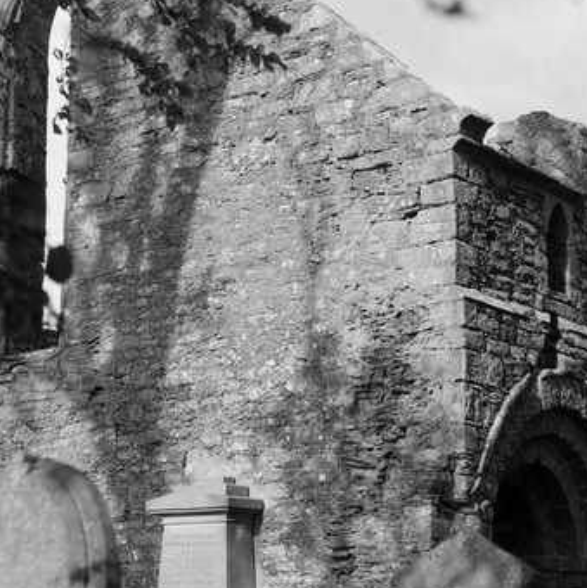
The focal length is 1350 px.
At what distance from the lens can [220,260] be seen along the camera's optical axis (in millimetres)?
11520

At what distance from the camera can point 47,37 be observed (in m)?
14.1

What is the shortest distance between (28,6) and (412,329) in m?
5.99

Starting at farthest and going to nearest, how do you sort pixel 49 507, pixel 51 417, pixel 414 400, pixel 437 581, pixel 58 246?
pixel 51 417 → pixel 414 400 → pixel 437 581 → pixel 49 507 → pixel 58 246

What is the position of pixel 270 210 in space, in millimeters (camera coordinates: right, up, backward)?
(-189, 696, -11337)

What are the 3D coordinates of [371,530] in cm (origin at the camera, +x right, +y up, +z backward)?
(59, -177, -1014)

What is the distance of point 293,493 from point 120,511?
1.79 metres

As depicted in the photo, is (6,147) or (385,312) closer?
(385,312)

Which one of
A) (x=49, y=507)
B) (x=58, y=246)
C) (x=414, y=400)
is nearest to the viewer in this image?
(x=58, y=246)

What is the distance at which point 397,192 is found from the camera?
10648mm

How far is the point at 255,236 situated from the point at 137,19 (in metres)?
2.74

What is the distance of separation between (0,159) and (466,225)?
17.0 ft

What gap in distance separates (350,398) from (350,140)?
2100mm

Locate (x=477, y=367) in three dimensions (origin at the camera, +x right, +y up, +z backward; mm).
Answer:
(1364, -550, -10160)

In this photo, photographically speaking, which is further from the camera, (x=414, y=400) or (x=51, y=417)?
(x=51, y=417)

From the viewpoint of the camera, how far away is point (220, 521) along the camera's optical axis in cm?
1041

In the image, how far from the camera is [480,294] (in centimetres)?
1033

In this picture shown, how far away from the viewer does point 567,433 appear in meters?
11.3

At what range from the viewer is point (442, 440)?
9.98 m

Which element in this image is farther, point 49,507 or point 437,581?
point 437,581

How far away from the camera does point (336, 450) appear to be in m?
10.4

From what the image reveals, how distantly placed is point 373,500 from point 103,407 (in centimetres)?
291

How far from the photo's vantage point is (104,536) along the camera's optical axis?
159 inches
